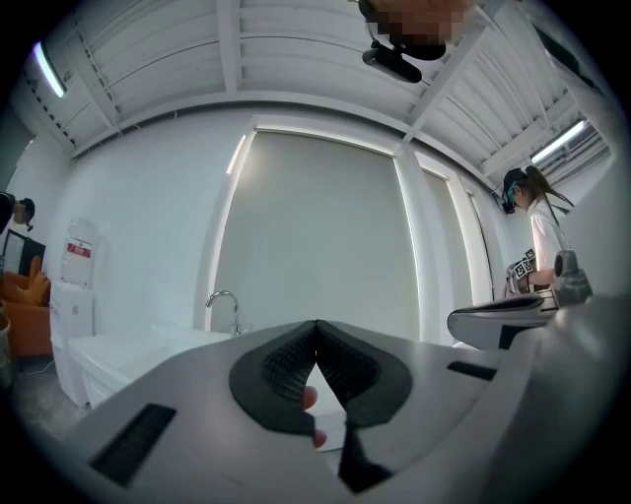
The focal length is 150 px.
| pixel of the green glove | Can't see any green glove |
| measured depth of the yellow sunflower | Not found |
